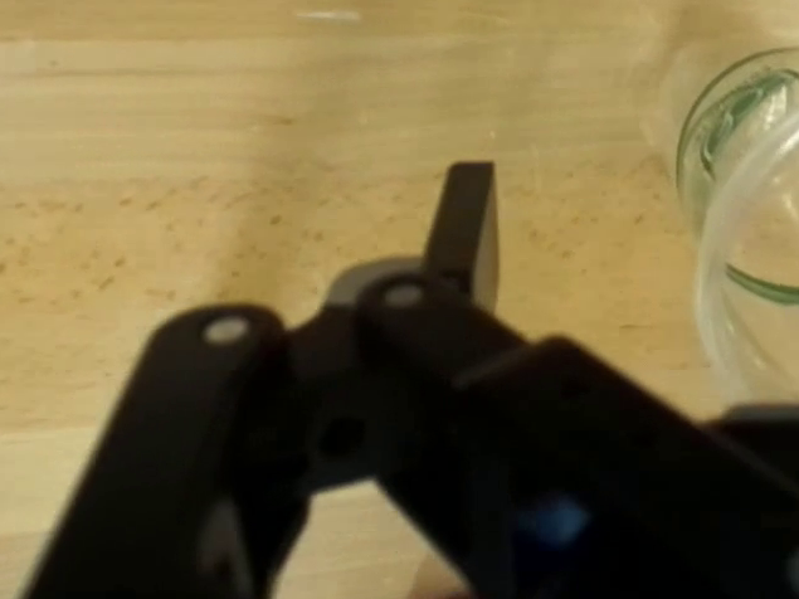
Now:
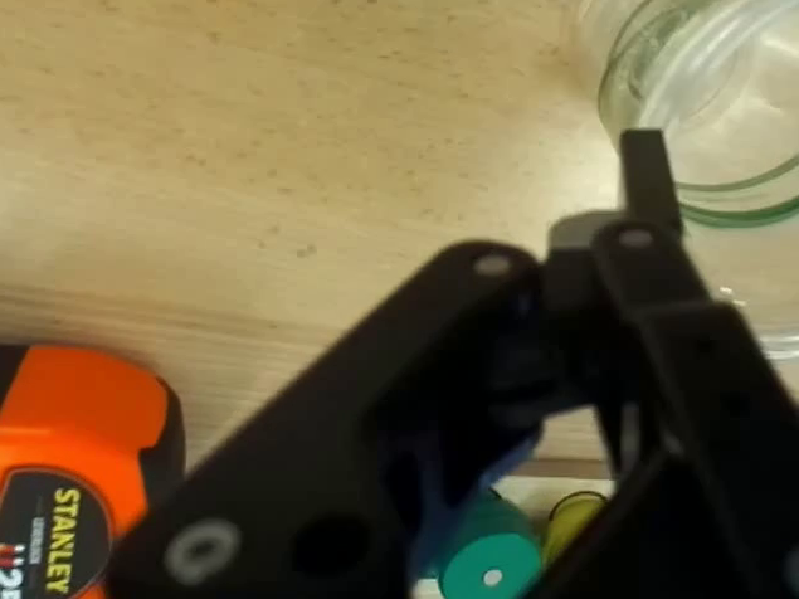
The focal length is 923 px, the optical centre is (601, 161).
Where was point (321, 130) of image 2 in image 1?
out of view
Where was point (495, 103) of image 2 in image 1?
out of view
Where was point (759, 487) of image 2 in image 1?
on the gripper
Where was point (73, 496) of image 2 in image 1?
out of view
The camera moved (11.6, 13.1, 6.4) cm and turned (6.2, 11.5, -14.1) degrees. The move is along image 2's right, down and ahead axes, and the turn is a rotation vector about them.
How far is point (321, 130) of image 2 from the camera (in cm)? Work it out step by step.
Same point in image 1: out of view, so can't triangulate
Depth by eye ≈ 30.2 cm
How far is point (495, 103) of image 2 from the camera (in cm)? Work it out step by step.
Same point in image 1: out of view, so can't triangulate
Depth by eye ≈ 31.7 cm
